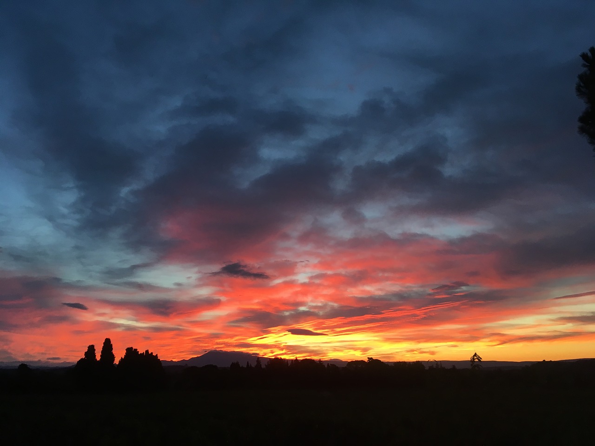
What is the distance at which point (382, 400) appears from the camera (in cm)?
7162

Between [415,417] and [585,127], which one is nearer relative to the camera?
[585,127]

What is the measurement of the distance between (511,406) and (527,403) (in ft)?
35.3

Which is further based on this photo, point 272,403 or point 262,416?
point 272,403

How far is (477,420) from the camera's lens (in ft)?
129

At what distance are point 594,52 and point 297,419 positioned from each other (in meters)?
31.2

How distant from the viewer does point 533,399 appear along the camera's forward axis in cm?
7044

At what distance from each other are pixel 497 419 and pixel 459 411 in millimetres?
5198

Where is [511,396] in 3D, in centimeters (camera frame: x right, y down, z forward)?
(3420, 2787, 6988)

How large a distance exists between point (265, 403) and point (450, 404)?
23.3 metres

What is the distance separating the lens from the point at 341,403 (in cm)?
6378

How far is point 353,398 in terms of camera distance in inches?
2931

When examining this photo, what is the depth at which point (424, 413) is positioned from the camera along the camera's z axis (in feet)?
151

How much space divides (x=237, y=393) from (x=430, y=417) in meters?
46.2

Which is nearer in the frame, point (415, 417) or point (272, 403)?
point (415, 417)

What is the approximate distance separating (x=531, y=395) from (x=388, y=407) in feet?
115

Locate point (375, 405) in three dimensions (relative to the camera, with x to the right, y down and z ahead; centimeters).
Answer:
(1070, 2498, 5959)

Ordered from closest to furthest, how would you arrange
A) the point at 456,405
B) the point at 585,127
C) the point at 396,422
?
the point at 585,127, the point at 396,422, the point at 456,405

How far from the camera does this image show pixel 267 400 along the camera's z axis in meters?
65.8

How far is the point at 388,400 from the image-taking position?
238ft

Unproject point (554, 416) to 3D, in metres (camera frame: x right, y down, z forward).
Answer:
(28.13, 21.17, 47.72)

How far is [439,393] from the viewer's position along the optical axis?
76.3m

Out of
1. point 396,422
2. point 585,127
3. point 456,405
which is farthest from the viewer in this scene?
point 456,405
